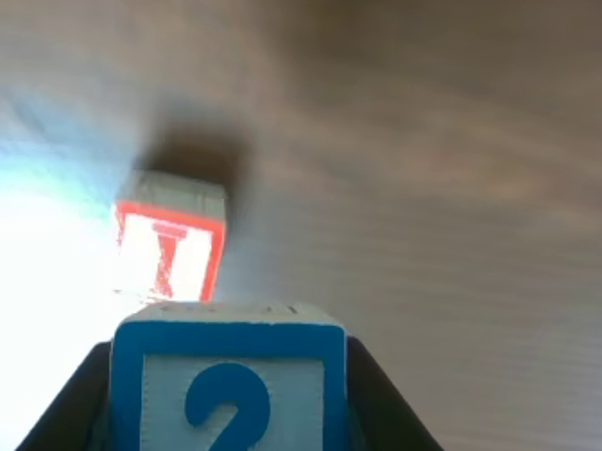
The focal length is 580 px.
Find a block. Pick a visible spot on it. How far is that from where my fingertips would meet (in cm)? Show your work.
Where the fingertips would meet: at (215, 387), depth ~ 9.5 cm
Block: at (228, 373), depth ~ 7.6 cm
Ahead = object depth - fingertip depth = 7.6 - 9.5 = -1.9 cm
Right of the fingertips ~ 0.2 cm
Down from the fingertips ~ -0.9 cm
Straight-line distance = sqrt(ahead**2 + right**2 + down**2) = sqrt((-1.9)**2 + 0.2**2 + (-0.9)**2) = 2.1 cm
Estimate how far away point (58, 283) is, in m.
0.180
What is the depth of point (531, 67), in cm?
16.3
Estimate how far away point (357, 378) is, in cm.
7.7
